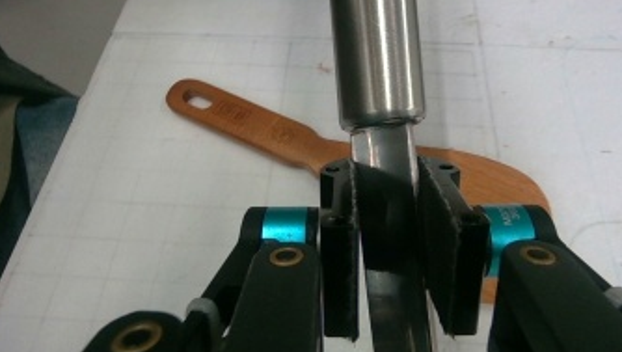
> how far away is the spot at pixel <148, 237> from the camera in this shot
8.3 in
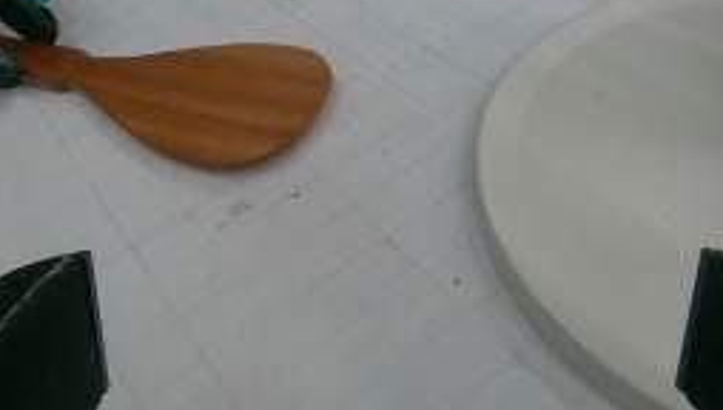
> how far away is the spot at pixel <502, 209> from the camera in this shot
7.8 in
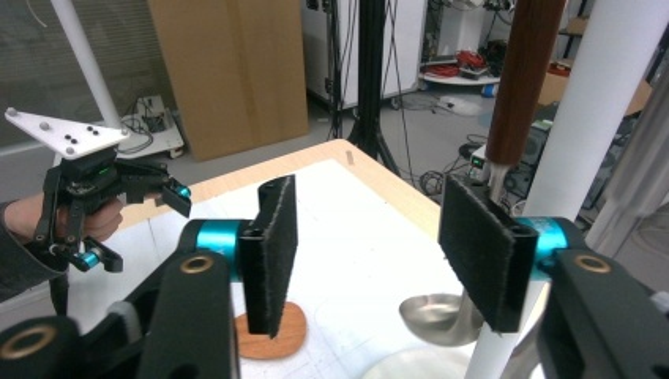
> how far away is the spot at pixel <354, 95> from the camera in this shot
92.6 in
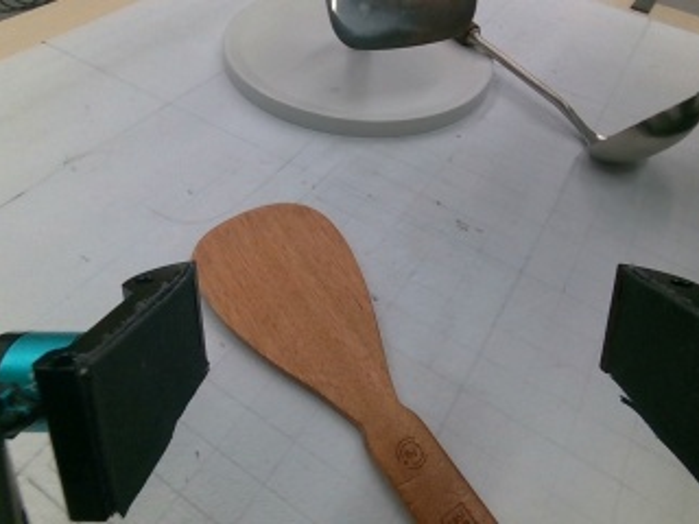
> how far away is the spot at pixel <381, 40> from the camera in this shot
11.4 in
